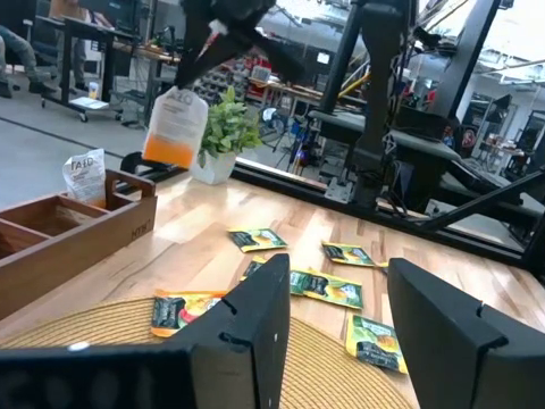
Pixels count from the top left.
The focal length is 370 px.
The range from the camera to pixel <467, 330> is 6 cm.
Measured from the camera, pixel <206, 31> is 37 cm away.
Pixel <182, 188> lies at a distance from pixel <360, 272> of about 36 cm.
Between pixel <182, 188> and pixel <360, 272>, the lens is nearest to pixel <360, 272>.
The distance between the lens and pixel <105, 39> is 377 cm.
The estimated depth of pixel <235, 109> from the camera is 70 cm.
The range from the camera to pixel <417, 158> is 108 cm.
